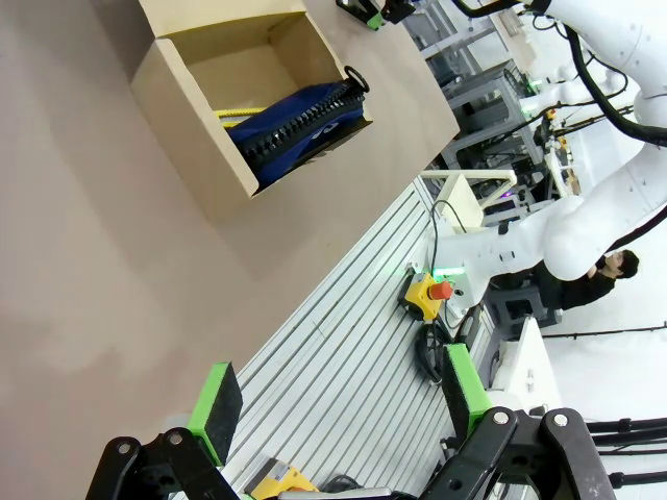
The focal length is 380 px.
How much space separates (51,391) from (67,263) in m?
0.113

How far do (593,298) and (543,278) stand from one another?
408 millimetres

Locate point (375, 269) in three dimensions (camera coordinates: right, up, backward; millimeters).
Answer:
(79, -27, -768)

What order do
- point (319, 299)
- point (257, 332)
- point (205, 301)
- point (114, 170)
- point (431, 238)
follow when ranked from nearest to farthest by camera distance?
point (114, 170)
point (205, 301)
point (257, 332)
point (319, 299)
point (431, 238)

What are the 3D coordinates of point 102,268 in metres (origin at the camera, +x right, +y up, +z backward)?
(-0.211, -0.011, -0.296)

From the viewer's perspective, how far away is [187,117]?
31.2 centimetres

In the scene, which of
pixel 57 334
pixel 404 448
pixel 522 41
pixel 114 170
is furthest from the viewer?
pixel 522 41

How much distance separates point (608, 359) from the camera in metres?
2.108

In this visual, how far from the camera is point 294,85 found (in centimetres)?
50.6

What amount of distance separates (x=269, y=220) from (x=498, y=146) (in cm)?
236.3

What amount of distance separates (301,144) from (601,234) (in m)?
0.582

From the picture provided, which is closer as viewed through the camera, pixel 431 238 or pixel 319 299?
pixel 319 299

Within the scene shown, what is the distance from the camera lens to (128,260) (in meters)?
0.314

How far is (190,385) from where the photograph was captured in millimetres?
335

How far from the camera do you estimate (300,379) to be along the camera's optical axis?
592 mm

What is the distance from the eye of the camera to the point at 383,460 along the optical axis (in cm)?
68.7

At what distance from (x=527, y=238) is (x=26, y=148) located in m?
0.833

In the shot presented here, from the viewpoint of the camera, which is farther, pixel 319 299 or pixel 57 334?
pixel 319 299

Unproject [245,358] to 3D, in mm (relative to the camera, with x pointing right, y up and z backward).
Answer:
(-97, -109, -384)

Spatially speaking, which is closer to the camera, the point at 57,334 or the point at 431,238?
the point at 57,334

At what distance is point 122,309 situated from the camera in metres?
0.303

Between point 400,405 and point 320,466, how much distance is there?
243 mm

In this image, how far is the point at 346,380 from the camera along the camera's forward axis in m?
0.660
